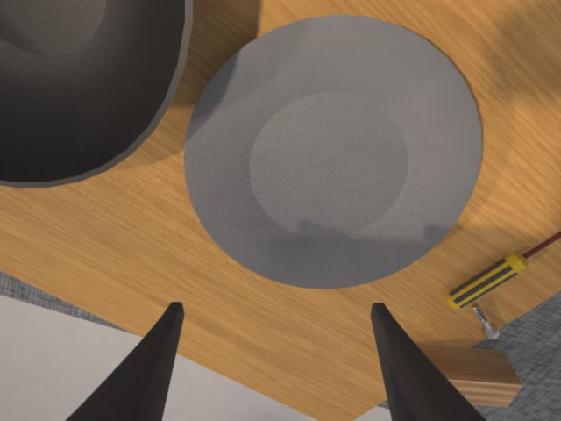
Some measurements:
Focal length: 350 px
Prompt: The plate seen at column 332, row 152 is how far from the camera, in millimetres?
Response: about 210 mm

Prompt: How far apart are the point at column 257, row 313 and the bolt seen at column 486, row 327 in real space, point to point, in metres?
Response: about 0.180 m

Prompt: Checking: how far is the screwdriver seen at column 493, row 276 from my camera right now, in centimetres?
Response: about 24.5 cm

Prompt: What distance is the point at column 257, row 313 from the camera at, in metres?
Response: about 0.286 m

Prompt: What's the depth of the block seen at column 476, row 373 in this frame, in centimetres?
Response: about 27.8 cm

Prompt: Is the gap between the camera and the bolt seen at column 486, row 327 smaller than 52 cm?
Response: yes

